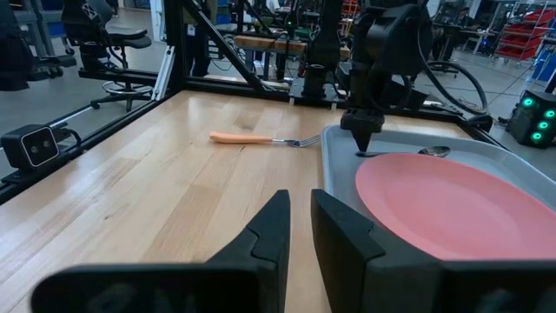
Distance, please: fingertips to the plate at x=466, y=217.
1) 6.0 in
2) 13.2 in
2)
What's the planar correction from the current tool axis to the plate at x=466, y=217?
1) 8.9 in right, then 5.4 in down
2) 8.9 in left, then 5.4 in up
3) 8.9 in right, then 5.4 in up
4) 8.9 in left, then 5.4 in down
1)
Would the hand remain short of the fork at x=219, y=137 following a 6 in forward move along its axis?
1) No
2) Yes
2)
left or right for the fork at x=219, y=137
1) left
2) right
1)
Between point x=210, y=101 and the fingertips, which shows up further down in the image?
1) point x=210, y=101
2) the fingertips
2)
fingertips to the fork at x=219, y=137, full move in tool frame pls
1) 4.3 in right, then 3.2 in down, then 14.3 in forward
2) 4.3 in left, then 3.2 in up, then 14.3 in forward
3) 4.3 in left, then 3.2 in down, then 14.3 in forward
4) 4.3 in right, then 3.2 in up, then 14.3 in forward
3)
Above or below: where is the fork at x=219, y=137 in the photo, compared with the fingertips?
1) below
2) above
2)
